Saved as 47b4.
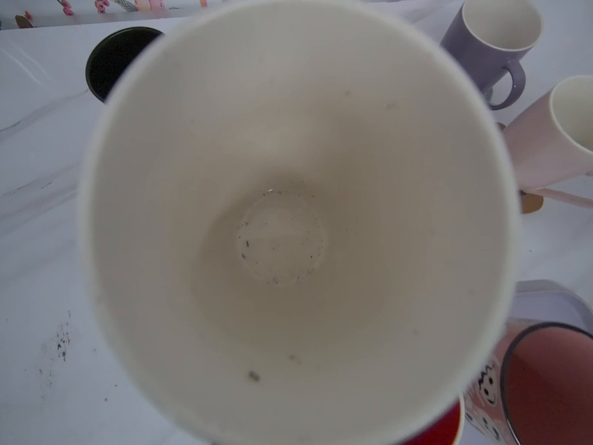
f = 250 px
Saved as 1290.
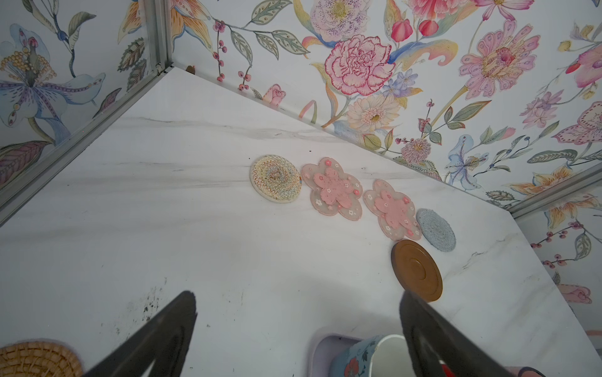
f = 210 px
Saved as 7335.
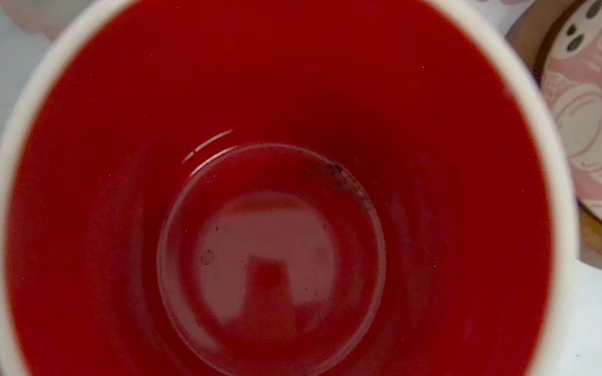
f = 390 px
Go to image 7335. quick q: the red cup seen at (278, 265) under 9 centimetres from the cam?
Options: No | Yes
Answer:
No
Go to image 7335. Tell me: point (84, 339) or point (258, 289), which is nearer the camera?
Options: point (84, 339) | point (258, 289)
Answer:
point (84, 339)
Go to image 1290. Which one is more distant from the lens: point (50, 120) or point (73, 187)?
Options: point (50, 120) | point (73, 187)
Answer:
point (50, 120)
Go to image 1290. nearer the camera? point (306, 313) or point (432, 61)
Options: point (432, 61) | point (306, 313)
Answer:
point (306, 313)
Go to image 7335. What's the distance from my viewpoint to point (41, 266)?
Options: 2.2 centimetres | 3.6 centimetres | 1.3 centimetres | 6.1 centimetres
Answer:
6.1 centimetres
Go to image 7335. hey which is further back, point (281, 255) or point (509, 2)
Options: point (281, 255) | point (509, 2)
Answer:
point (509, 2)
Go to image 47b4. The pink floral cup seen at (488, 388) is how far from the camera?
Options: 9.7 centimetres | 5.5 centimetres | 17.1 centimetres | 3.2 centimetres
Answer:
17.1 centimetres
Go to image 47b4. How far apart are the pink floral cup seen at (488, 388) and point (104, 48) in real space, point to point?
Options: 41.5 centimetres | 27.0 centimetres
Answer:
41.5 centimetres
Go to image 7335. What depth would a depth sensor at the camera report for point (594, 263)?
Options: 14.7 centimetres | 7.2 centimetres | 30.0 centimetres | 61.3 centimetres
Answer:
14.7 centimetres
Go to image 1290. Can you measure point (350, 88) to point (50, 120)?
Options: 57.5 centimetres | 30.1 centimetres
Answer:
57.5 centimetres
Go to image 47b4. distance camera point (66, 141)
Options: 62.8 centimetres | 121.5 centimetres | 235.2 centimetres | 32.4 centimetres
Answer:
32.4 centimetres
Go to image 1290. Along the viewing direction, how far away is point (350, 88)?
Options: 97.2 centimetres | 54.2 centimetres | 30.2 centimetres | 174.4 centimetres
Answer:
54.2 centimetres
